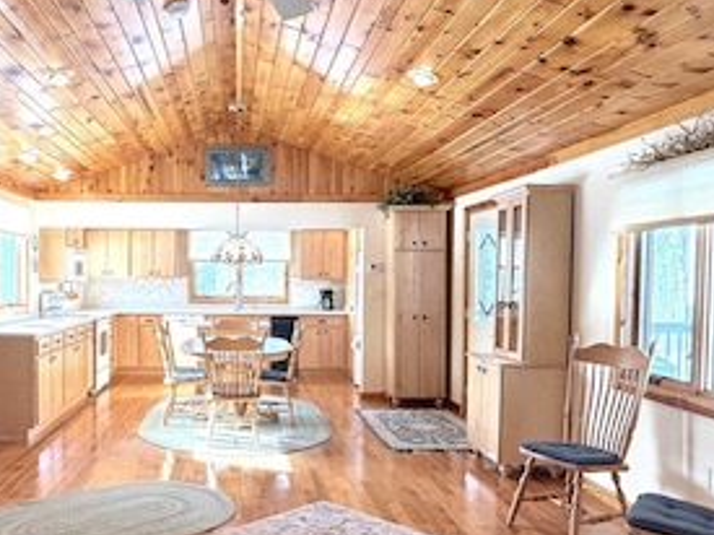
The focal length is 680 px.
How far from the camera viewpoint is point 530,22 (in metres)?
3.27

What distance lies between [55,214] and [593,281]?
19.1 ft

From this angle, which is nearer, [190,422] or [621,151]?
[621,151]

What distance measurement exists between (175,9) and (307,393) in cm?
496

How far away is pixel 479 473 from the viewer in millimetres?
4849

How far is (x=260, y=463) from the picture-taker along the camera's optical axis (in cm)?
472

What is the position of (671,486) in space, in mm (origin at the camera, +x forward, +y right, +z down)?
(3904, 1622, 1184)

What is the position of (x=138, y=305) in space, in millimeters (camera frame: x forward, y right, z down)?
(8385, -2873, 493)

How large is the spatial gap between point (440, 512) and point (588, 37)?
2.60 metres

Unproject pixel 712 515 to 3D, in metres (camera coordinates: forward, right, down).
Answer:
(2.88, 1.35, 0.98)

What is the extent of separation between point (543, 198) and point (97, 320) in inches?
188

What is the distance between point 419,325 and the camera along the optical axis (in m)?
7.09

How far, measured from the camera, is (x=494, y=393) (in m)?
4.83

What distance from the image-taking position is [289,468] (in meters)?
4.66

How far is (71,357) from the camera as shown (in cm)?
604

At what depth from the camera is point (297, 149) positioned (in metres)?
7.95

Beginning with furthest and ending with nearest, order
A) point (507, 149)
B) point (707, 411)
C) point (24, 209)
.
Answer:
point (24, 209) > point (507, 149) > point (707, 411)

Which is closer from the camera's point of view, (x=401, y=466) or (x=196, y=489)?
(x=196, y=489)

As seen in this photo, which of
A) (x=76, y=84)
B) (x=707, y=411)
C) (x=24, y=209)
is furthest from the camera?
(x=24, y=209)

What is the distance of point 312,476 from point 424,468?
848 mm

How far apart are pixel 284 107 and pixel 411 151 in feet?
4.11

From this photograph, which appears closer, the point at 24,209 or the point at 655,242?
the point at 655,242

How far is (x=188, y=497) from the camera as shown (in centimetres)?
387
